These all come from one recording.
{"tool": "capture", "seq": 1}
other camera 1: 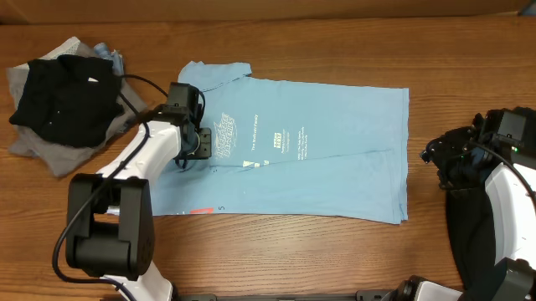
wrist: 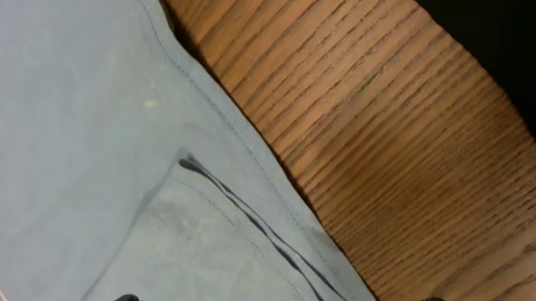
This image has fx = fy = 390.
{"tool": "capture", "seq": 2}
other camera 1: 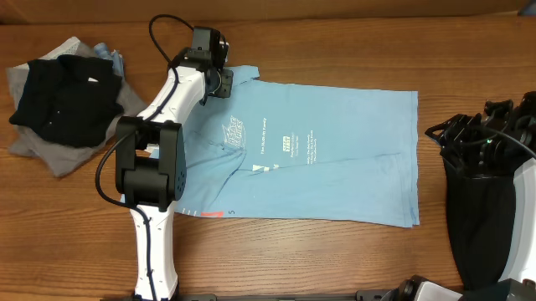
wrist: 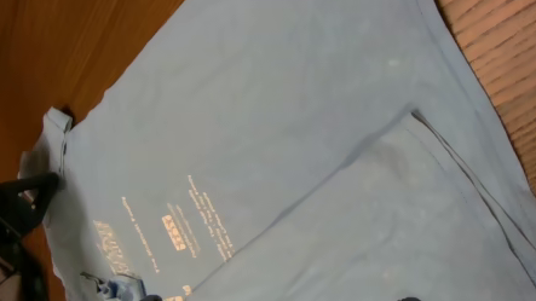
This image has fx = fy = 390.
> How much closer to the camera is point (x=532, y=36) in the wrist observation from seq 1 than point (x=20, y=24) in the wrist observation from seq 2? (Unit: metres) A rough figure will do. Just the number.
0.40
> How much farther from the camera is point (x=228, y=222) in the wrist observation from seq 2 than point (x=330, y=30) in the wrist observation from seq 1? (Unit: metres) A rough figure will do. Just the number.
0.19
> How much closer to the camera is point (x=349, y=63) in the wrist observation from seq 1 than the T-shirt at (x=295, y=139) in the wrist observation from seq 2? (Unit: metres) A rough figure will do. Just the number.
0.14
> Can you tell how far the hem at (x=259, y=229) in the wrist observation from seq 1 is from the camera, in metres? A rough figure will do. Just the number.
0.20
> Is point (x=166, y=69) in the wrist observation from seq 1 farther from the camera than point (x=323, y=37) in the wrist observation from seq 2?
no
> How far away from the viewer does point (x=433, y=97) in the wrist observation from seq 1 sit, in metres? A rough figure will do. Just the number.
0.16
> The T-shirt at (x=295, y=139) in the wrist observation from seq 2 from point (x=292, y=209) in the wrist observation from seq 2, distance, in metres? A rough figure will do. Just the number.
0.06
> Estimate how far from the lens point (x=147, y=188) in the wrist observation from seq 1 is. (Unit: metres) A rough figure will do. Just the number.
0.22
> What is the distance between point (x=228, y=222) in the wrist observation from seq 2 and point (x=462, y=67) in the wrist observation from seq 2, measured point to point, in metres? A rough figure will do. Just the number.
0.23
